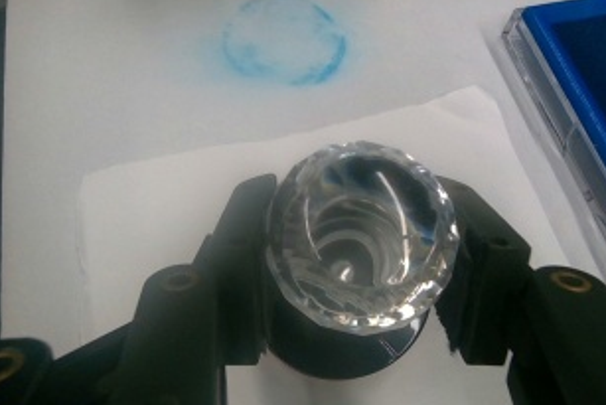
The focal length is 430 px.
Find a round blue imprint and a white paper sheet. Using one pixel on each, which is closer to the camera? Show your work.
Round blue imprint: at (283, 36), depth ≈ 17.0 cm
White paper sheet: at (154, 200), depth ≈ 14.3 cm
Depths: 14.3 < 17.0
Closer to the camera: white paper sheet
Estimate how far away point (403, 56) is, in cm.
16.8
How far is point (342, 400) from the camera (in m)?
0.120
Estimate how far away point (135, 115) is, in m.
0.155
